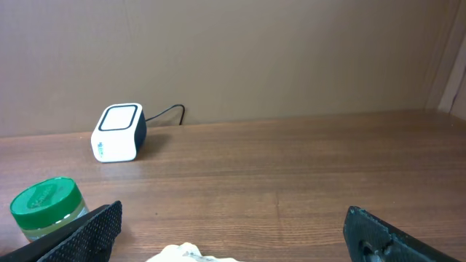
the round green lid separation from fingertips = 0.271 meters
